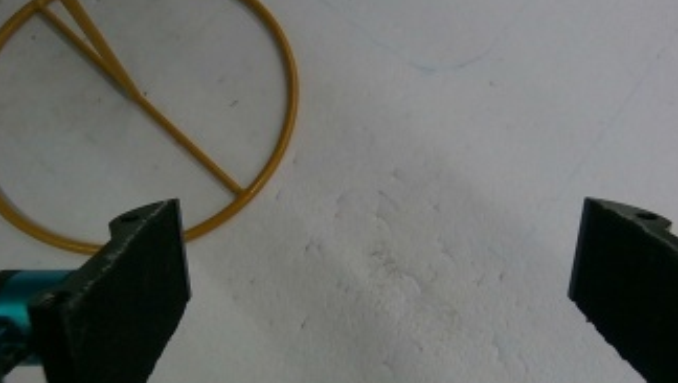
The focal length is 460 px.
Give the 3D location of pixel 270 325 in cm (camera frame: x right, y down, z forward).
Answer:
(-2.9, 5.6, 19.0)

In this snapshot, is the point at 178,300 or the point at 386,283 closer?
the point at 178,300

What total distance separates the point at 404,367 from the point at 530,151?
0.388 feet

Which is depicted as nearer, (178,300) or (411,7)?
(178,300)

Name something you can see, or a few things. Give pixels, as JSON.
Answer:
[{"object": "ring", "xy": [132, 103]}]

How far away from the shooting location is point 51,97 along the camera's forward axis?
0.218 meters

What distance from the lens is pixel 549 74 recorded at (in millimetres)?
238

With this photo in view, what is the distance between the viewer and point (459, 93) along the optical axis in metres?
0.231

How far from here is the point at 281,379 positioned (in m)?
0.184

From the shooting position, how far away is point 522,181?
0.218 meters

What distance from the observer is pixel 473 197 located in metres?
0.213

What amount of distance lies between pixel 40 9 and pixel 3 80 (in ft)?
0.140

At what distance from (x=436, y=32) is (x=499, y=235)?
0.112 m

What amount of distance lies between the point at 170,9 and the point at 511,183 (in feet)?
0.637

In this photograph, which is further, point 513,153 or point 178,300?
point 513,153

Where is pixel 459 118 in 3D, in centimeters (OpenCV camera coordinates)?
(5.9, -3.6, 22.6)

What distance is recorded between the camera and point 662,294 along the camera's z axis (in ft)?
0.250

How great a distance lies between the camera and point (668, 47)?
24.8 centimetres
